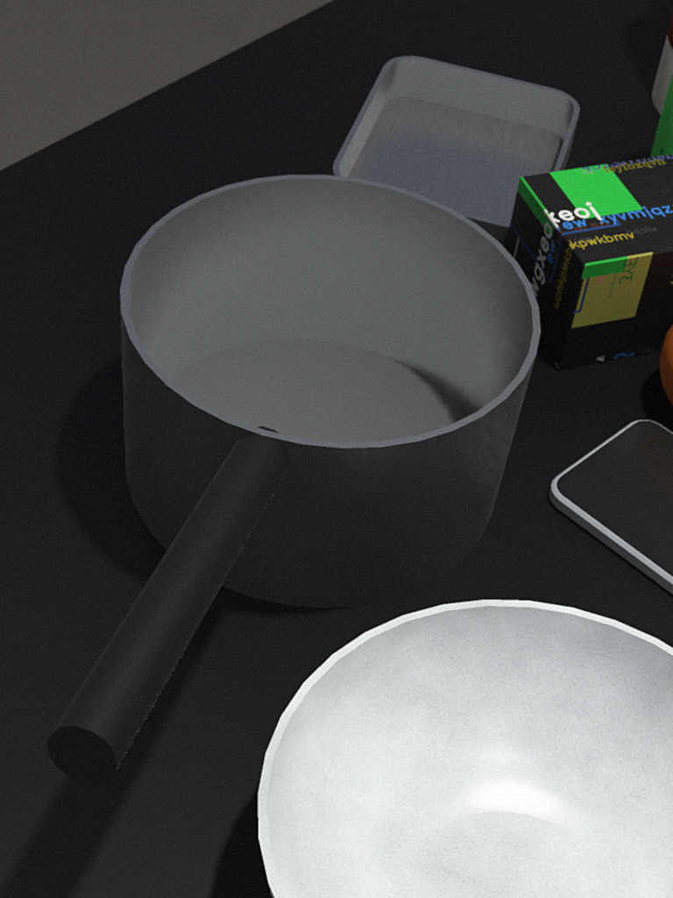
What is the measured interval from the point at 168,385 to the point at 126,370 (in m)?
0.045

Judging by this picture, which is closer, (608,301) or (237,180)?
(608,301)

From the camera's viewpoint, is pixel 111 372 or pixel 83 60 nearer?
pixel 111 372

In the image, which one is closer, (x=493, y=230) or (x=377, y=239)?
(x=377, y=239)

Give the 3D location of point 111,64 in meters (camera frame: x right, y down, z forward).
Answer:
(-0.338, -0.578, 2.488)

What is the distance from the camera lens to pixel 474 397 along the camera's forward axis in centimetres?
75.2

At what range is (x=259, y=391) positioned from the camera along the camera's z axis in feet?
2.490

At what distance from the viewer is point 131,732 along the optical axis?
486 mm

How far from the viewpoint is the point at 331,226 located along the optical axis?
2.439 ft

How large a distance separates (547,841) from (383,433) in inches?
8.46

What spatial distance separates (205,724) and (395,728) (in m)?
0.074

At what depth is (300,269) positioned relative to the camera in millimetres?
759

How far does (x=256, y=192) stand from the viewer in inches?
28.45

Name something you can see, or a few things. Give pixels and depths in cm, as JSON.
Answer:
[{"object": "pot", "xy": [308, 359], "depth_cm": 77.8}]

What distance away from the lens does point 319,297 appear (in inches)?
30.35

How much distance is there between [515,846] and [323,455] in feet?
0.520

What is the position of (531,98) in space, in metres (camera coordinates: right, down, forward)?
(0.109, -0.196, 0.926)

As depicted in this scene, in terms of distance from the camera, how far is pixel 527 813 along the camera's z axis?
61.1cm
